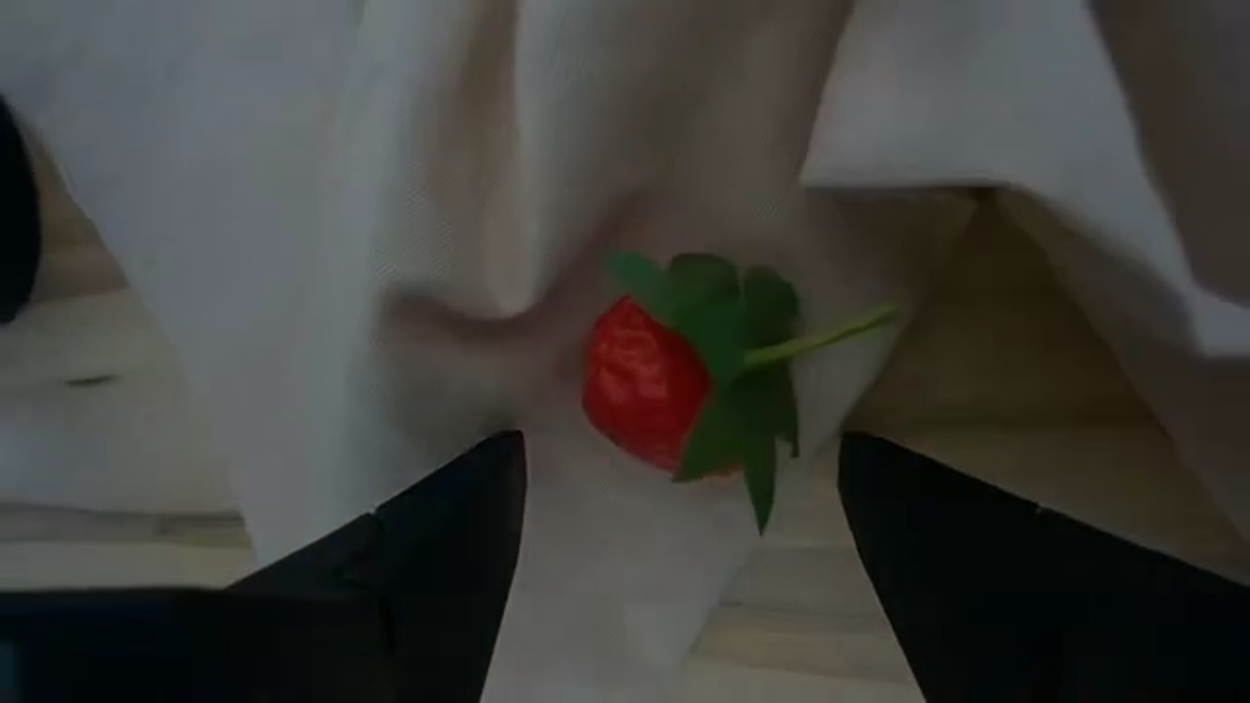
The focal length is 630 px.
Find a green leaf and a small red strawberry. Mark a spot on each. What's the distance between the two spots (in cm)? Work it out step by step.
Green leaf: pixel (639, 276), depth ≈ 8.7 cm
Small red strawberry: pixel (688, 389), depth ≈ 8.3 cm
Gap in the image plane ≈ 1.7 cm
Depth gap = 8.7 - 8.3 = 0.4 cm
Straight-line distance = sqrt(gap in the image plane^2 + depth gap^2) = sqrt(1.7^2 + 0.4^2) = 1.7 cm
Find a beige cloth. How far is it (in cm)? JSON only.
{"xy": [366, 172], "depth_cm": 8.6}
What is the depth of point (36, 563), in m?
0.191
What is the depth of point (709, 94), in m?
0.082
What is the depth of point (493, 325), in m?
0.093
